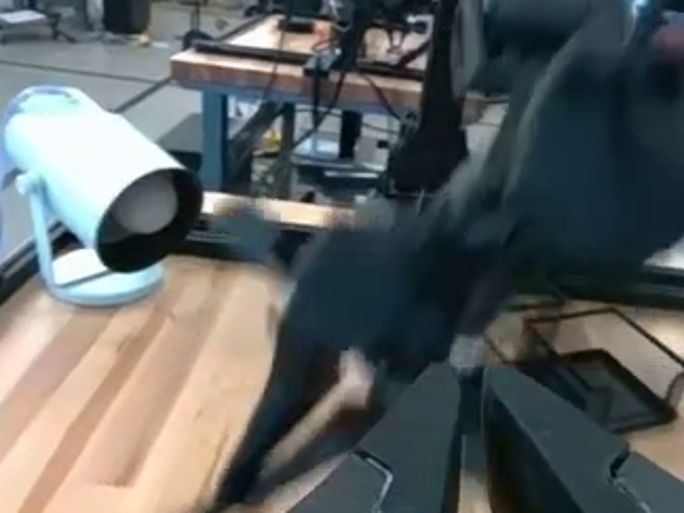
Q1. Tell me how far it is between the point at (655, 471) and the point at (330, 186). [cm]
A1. My estimate is 262 centimetres.

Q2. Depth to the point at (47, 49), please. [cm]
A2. Close to 516 centimetres.

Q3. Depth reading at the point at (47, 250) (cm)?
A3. The depth is 64 centimetres.

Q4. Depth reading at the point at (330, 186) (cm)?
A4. 267 centimetres.

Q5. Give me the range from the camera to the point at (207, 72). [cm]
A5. Close to 171 centimetres.

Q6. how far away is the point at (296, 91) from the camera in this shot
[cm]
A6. It's roughly 170 centimetres from the lens.

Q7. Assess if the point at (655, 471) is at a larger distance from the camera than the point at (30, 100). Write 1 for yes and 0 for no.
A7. 0

